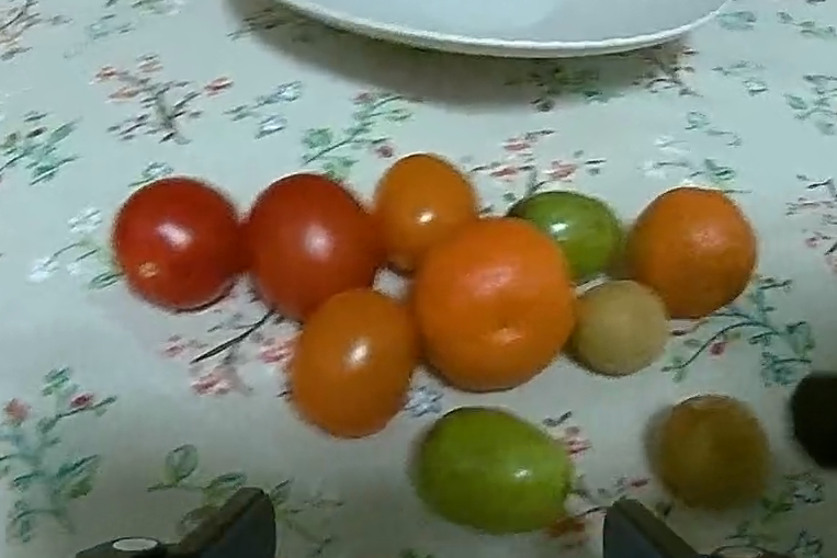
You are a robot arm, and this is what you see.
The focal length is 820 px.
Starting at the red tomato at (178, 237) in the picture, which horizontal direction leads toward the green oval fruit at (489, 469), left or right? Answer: right
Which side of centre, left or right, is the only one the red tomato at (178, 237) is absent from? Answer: right
